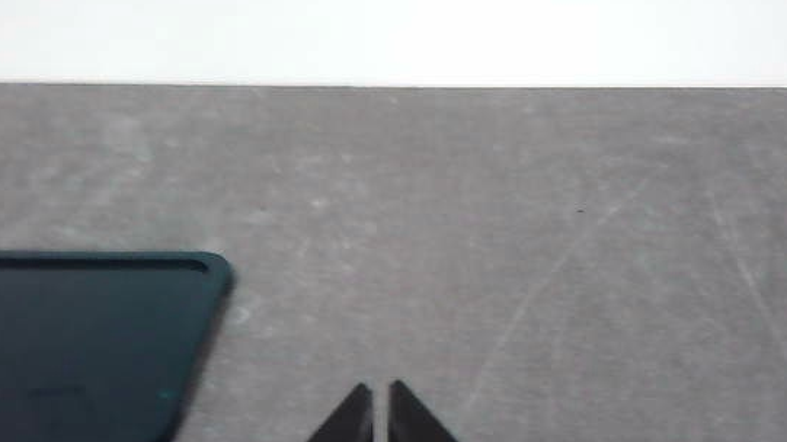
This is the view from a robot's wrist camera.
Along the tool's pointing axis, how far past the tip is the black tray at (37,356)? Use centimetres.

17.6

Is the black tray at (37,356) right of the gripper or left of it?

left

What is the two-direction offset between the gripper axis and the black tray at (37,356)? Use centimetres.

left by 16.6, down by 9.4

